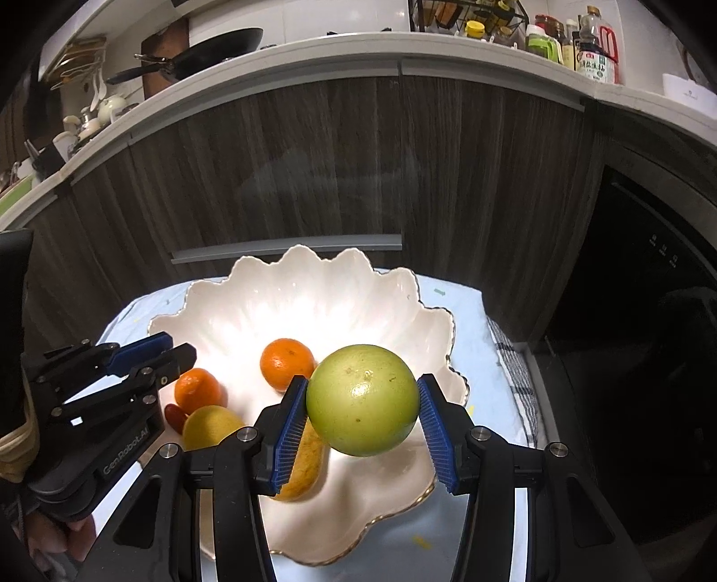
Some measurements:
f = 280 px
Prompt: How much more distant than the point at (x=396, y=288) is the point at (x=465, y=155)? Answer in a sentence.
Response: The point at (x=465, y=155) is farther by 15.7 centimeters.

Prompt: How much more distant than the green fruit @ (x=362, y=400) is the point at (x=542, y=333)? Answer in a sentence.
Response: The point at (x=542, y=333) is farther by 54.9 centimeters.

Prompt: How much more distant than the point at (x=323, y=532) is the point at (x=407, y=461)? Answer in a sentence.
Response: The point at (x=407, y=461) is farther by 3.4 centimeters.

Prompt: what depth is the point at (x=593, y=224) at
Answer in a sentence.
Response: The point at (x=593, y=224) sits about 39.2 centimeters away.

